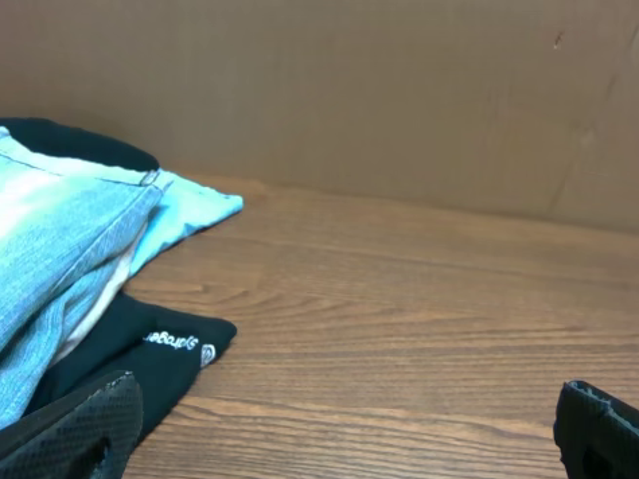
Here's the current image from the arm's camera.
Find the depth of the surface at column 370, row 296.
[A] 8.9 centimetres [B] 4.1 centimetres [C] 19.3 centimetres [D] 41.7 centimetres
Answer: [D] 41.7 centimetres
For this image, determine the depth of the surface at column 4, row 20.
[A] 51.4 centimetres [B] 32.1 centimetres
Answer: [A] 51.4 centimetres
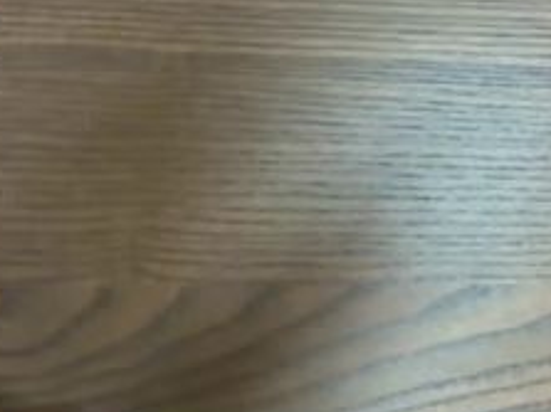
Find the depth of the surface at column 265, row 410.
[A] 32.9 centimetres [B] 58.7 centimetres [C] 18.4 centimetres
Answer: [A] 32.9 centimetres
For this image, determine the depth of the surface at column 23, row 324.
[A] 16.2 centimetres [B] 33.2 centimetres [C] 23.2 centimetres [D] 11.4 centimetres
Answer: [B] 33.2 centimetres
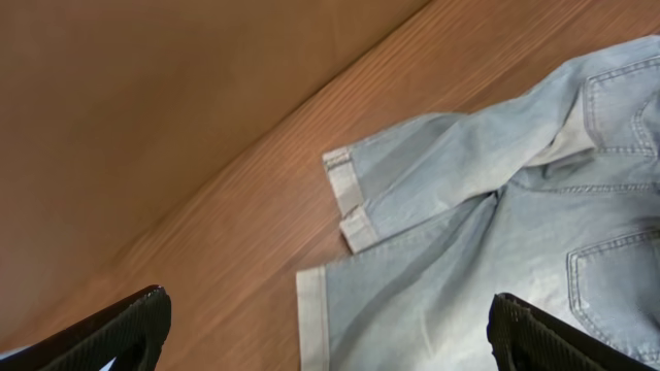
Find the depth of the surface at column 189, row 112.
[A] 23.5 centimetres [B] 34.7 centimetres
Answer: [B] 34.7 centimetres
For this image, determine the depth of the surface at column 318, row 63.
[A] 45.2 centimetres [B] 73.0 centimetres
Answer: [A] 45.2 centimetres
